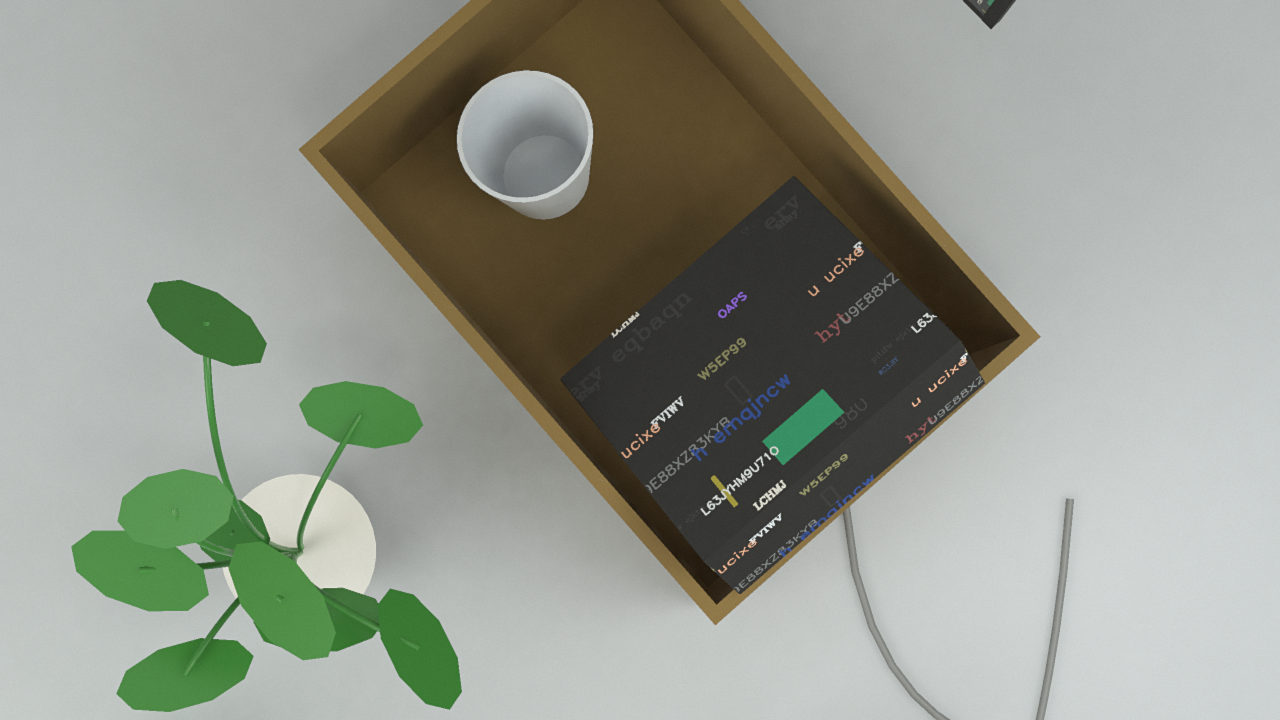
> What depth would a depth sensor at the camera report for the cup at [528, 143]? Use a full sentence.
Along the camera's viewing axis, the cup at [528, 143] is 1.25 meters out.
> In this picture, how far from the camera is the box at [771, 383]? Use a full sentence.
Judging by eye, the box at [771, 383] is 1.09 meters from the camera.
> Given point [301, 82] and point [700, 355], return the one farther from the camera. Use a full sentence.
Depth comparison of point [301, 82] and point [700, 355]: the farther is point [301, 82].
